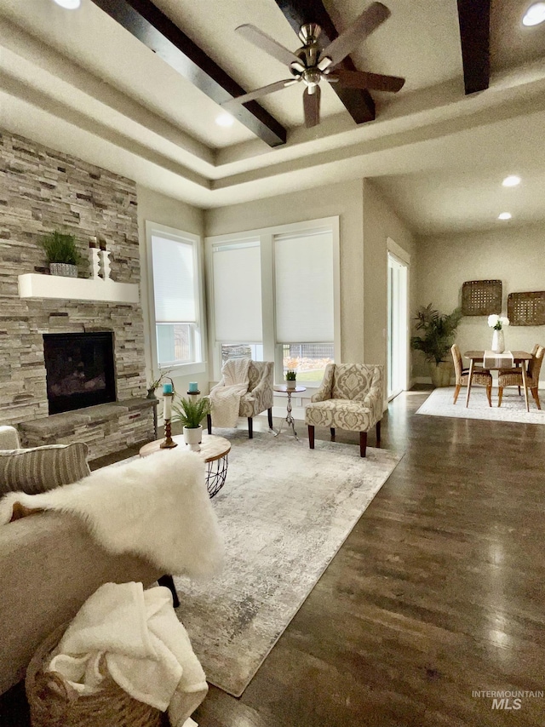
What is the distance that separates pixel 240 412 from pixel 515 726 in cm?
339

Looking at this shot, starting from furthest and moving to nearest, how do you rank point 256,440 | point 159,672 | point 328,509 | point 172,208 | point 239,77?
point 172,208
point 256,440
point 239,77
point 328,509
point 159,672

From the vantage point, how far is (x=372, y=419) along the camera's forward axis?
3.68 meters

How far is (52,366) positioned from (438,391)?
6.28 meters

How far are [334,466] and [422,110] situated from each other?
3250 millimetres

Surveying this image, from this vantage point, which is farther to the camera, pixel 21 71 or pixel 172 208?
pixel 172 208

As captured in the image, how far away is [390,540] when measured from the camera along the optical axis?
2.27 m

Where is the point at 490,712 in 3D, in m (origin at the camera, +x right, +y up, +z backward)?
(0.73, -1.17, -1.27)

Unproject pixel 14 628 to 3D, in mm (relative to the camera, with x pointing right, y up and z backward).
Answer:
(-721, -740, -1052)

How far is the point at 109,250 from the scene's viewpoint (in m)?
4.31

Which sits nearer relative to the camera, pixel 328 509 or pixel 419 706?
pixel 419 706

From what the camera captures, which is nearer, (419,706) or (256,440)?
(419,706)

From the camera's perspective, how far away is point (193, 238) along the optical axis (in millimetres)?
5645

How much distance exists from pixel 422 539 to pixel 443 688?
982 millimetres

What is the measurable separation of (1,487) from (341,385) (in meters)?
3.39

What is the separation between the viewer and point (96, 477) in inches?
54.4

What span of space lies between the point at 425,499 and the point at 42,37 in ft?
14.0

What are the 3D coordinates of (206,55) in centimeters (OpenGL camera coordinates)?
(-50, 232, -284)

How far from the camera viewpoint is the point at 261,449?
398 centimetres

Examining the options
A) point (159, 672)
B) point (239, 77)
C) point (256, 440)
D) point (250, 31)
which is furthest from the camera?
point (256, 440)

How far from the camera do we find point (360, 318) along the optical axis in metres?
4.72

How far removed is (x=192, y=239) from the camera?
5.62 m

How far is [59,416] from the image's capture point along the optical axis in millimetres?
3699
